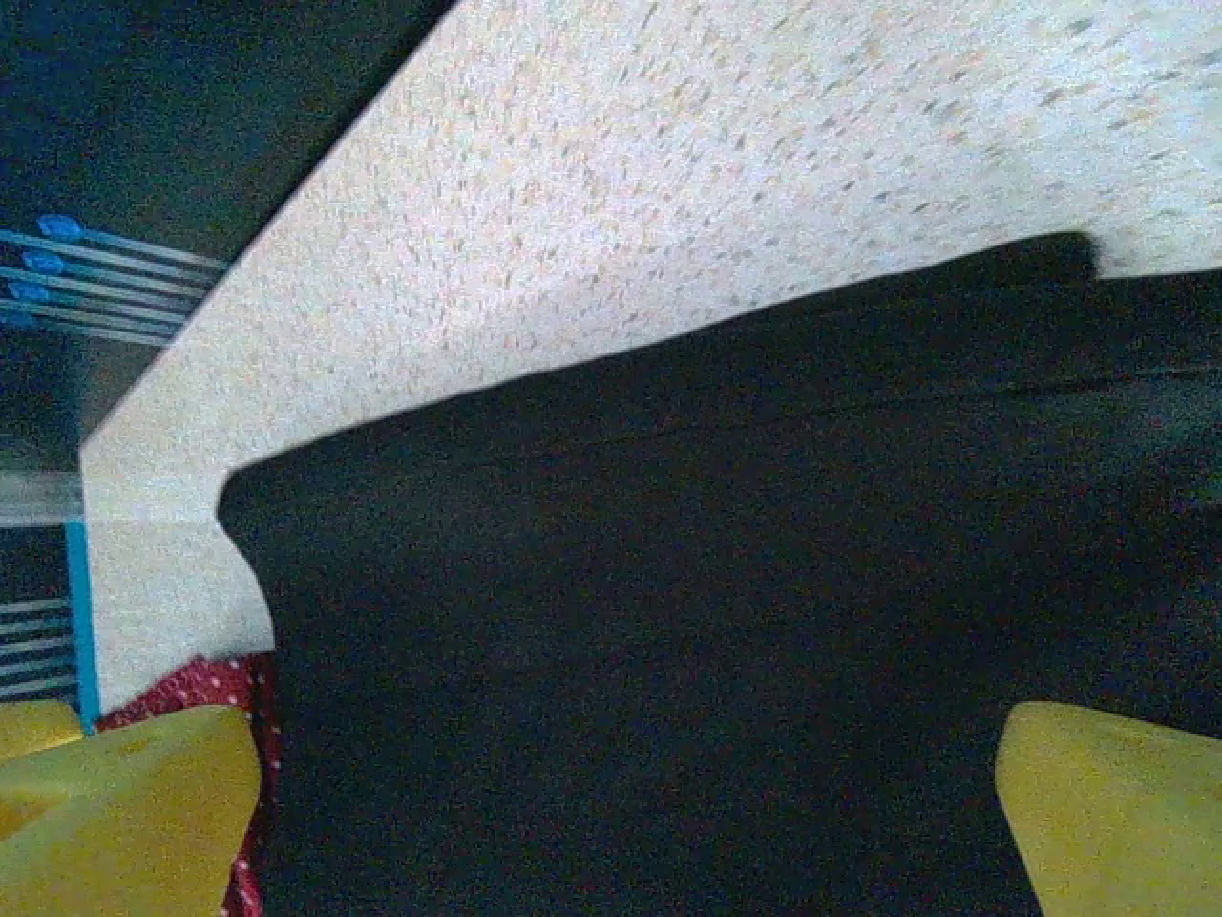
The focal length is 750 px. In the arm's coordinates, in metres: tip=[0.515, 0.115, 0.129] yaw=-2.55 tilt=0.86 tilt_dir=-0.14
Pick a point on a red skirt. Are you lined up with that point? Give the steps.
Red skirt: at (182, 681)
Going straight down, the gripper lands at: (928, 635)
Offset right in the image ~ -0.420 m
Offset up in the image ~ -0.062 m
Image right, in the arm's axes = (cos(yaw), sin(yaw)) = (cos(-2.55), sin(-2.55)) = (-0.830, -0.558)
Image up, in the arm's axes = (-sin(yaw), cos(yaw)) = (0.558, -0.830)
Move = offset right * image right + offset up * image up = -0.420 * (-0.830, -0.558) + (-0.062) * (0.558, -0.830) = (0.314, 0.286) m
Target = tip + move = (0.515, 0.115) + (0.314, 0.286) = (0.829, 0.401) m
Length of the move = sqrt(0.314**2 + 0.286**2) = 0.425 m
Lined up (within 0.02 m)? 0.425 >= 0.02, so no
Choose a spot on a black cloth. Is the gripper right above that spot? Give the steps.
Black cloth: at (726, 574)
Going straight down, the gripper lands at: (928, 635)
Offset right in the image ~ -0.054 m
Offset up in the image ~ 0.012 m
Image right, in the arm's axes = (cos(yaw), sin(yaw)) = (cos(-2.55), sin(-2.55)) = (-0.830, -0.558)
Image up, in the arm's axes = (-sin(yaw), cos(yaw)) = (0.558, -0.830)
Move = offset right * image right + offset up * image up = -0.054 * (-0.830, -0.558) + 0.012 * (0.558, -0.830) = (0.052, 0.020) m
Target = tip + move = (0.515, 0.115) + (0.052, 0.020) = (0.567, 0.135) m
Length of the move = sqrt(0.052**2 + 0.020**2) = 0.056 m
Lined up (within 0.02 m)? 0.056 >= 0.02, so no
